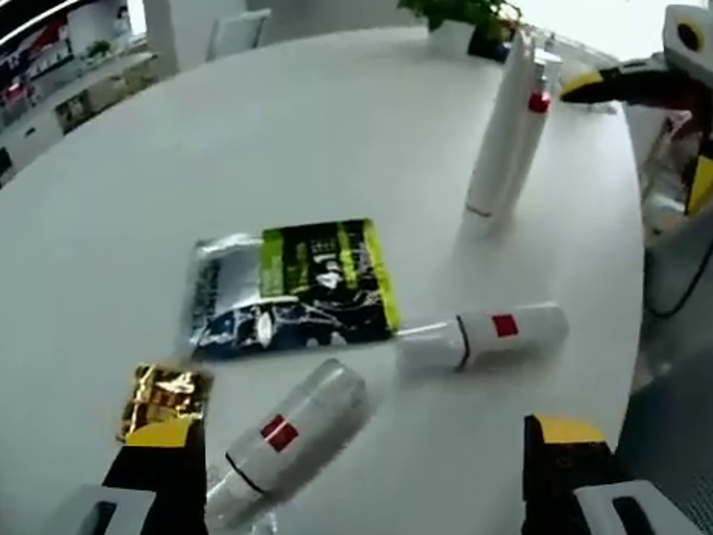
The spot at pixel (160, 177) — depth? Roughly is fine. Answer in a sentence. Answer: The spot at pixel (160, 177) appears at a camera distance of 35 cm.
Camera distance of the spot at pixel (404, 62)? Roughly is fine. Answer in a sentence. Answer: Along the camera's viewing axis, the spot at pixel (404, 62) is 72 cm out.
Check which of the spot at pixel (509, 406) and the spot at pixel (307, 534) is farther from the camera. Answer in a sentence. Answer: Seen from the camera, of the spot at pixel (509, 406) and the spot at pixel (307, 534) the further one is the spot at pixel (509, 406).
The spot at pixel (606, 187) — depth? Roughly is fine. Answer in a sentence. Answer: Measured from the camera, the spot at pixel (606, 187) is 37 cm away.
Distance, the spot at pixel (542, 91) to the spot at pixel (307, 534)? Roughly is fine. Answer in a sentence. Answer: The spot at pixel (542, 91) and the spot at pixel (307, 534) sit about 34 cm from each other.
